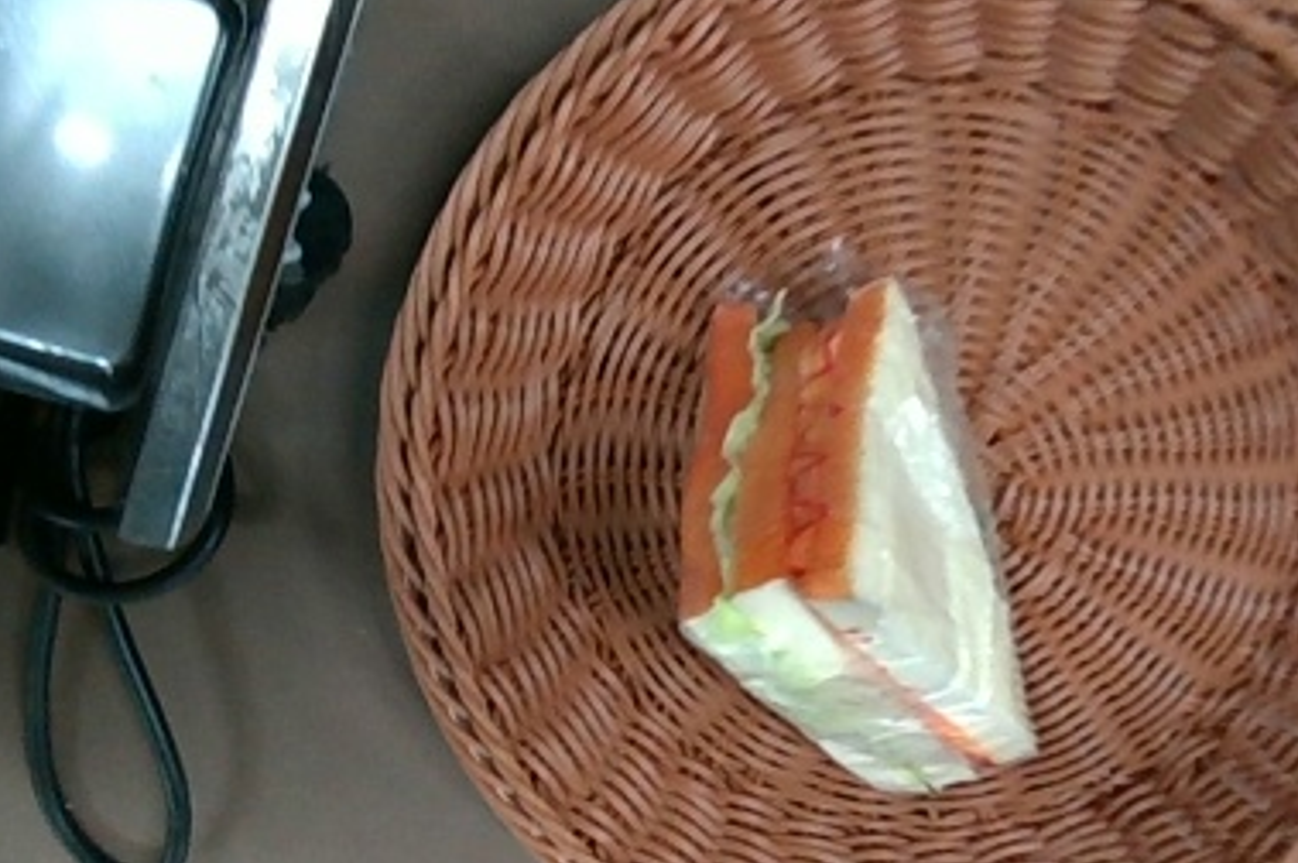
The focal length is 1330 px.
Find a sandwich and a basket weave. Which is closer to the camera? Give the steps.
Sandwich: at (840, 590), depth ~ 26.0 cm
Basket weave: at (1200, 244), depth ~ 36.0 cm
Depths: 26.0 < 36.0
Closer to the camera: sandwich
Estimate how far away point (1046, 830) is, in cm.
39.8
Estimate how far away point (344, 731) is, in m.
0.410
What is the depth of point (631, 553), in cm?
38.1
